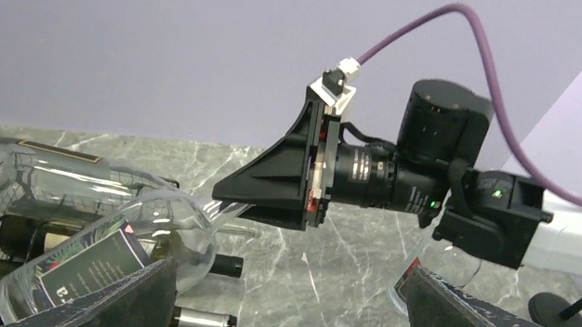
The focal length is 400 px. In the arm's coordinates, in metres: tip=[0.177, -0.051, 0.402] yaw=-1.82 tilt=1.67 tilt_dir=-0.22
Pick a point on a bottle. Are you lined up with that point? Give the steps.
Bottle: pixel (36, 181)
Spot straight below the gripper: below the picture
Error right in the picture ≈ -0.214 m
Error up in the picture ≈ 0.223 m
Picture right, in the arm's axes = (cos(yaw), sin(yaw)) = (cos(-1.82), sin(-1.82)) = (-0.247, -0.969)
Picture up, in the arm's axes = (-sin(yaw), cos(yaw)) = (0.969, -0.247)
Move = error right · picture right + error up · picture up = -0.214 · (-0.247, -0.969) + 0.223 · (0.969, -0.247) = (0.269, 0.152) m
Target = tip + move = (0.177, -0.051) + (0.269, 0.152) = (0.446, 0.101) m
Distance to move = √(0.269² + 0.152²) = 0.309 m
Lined up (within 0.02 m)? 0.309 ≥ 0.02, so no
